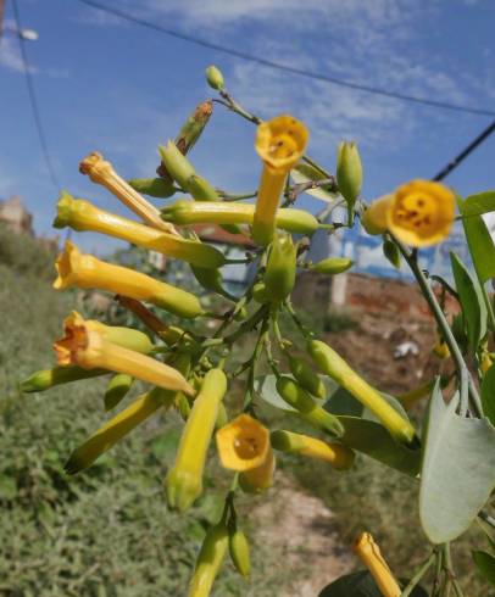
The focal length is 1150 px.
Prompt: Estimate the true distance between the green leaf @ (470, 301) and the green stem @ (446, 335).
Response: roughly 3.2 centimeters

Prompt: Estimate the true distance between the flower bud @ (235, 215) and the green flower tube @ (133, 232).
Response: roughly 2.4 centimeters

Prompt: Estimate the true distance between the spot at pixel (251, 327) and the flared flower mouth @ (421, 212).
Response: roughly 5.2 centimeters

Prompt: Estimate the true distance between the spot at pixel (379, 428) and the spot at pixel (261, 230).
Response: roughly 5.0 centimeters

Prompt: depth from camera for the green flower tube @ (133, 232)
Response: roughly 26.0 centimeters

